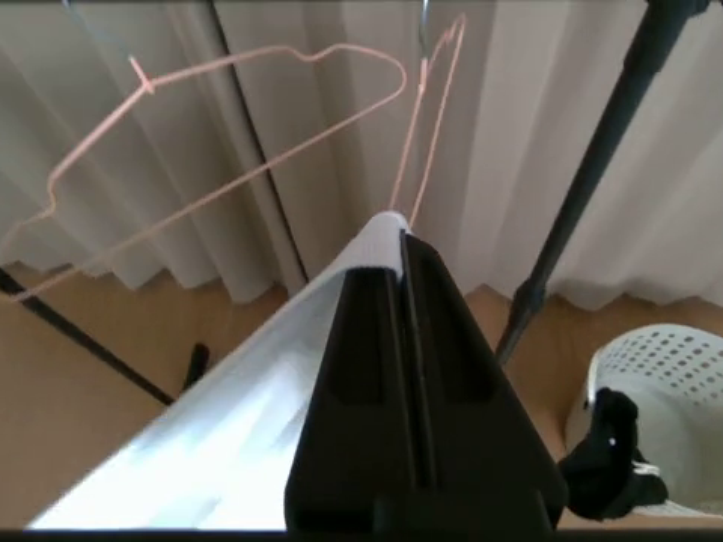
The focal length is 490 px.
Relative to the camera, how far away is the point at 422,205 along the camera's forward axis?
1134 mm

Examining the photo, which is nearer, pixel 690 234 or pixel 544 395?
pixel 690 234

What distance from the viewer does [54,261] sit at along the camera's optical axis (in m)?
1.50

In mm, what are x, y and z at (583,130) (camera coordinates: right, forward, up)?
(389, 854, 246)

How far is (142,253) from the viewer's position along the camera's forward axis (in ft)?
4.75

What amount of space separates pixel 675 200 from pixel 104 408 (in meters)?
1.55

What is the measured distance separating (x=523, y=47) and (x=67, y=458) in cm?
151.2

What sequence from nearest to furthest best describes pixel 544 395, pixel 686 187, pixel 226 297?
1. pixel 686 187
2. pixel 544 395
3. pixel 226 297

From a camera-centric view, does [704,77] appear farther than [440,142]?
No

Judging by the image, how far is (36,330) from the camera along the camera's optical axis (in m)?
1.58

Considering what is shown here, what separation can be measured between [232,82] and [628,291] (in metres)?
1.17

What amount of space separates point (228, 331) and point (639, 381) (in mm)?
1159

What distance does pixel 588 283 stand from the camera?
1306mm

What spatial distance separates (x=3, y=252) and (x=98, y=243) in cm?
35.8

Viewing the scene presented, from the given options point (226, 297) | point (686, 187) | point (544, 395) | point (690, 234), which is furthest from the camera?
point (226, 297)

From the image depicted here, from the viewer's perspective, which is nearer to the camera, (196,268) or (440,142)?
(440,142)

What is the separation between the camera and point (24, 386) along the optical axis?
147.8 centimetres

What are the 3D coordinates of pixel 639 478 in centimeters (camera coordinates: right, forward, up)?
(52.1, 91.1, -38.9)

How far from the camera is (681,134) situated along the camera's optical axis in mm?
842

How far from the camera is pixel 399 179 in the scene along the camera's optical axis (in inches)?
40.05

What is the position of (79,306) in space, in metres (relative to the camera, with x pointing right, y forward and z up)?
(-0.936, 1.600, -0.118)

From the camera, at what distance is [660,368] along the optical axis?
3.881 feet

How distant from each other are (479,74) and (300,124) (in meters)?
0.34
